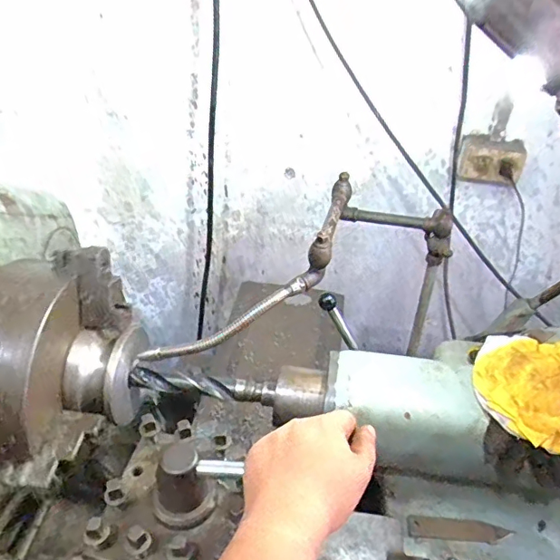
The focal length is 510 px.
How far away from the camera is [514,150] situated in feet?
3.300

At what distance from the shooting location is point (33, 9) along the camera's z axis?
3.327 feet

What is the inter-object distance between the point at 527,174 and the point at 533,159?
4.1 centimetres

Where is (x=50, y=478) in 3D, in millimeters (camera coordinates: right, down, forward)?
(-250, 218, 564)

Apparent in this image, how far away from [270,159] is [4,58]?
0.555 m

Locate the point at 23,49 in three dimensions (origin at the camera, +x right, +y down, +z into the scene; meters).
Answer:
(-0.501, -0.450, 1.057)

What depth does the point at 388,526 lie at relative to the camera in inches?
22.83

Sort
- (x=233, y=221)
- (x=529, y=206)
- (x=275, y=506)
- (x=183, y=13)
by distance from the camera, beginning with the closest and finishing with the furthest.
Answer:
1. (x=275, y=506)
2. (x=183, y=13)
3. (x=529, y=206)
4. (x=233, y=221)

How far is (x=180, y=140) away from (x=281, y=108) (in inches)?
9.21

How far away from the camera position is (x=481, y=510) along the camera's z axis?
2.148ft

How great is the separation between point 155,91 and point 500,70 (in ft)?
2.186

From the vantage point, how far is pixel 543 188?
1.068 meters

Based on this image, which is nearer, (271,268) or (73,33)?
(73,33)

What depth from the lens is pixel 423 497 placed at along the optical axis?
66.8 centimetres

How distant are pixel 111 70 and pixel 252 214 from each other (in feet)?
1.345

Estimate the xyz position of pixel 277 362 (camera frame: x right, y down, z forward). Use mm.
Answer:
(-3, 140, 864)

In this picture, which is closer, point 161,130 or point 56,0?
point 56,0

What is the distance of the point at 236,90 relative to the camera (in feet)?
3.466

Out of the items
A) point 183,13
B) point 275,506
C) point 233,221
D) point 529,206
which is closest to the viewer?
point 275,506

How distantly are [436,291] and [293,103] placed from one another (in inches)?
21.65

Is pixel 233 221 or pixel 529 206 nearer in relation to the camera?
pixel 529 206

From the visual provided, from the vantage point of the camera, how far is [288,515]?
35.8 centimetres

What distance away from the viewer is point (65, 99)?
3.638ft
